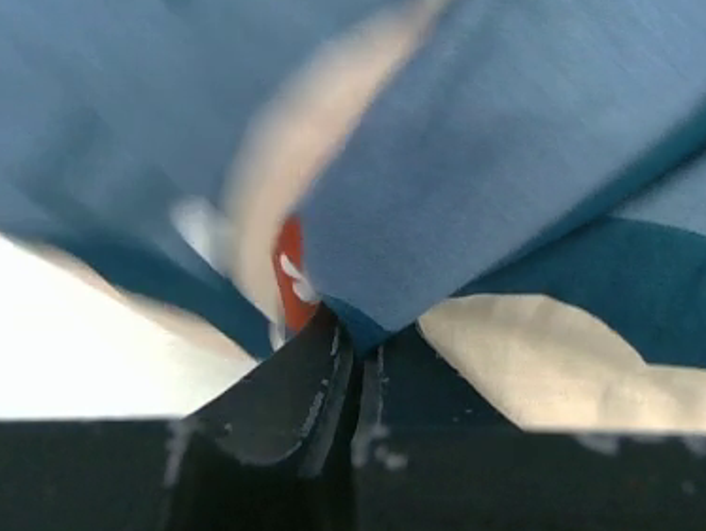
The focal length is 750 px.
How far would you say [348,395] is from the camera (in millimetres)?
88

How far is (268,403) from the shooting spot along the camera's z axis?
0.084 metres

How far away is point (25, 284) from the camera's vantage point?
30.3 cm

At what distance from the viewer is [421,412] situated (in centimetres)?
8.0

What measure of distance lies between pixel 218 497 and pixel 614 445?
0.072 feet

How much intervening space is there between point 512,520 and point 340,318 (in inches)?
3.34

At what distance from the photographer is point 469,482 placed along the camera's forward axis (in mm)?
32

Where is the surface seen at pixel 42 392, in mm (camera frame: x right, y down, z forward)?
(-122, 49, 305)

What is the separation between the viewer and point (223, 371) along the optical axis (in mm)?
314

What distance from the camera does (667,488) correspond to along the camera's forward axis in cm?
3.1

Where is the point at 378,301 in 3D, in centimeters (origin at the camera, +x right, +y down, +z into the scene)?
(0.4, 0.5, 12.4)

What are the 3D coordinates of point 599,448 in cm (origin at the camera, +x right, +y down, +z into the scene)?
(1.1, 0.8, 3.2)

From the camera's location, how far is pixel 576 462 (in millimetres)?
32

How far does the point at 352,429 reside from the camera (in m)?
0.081
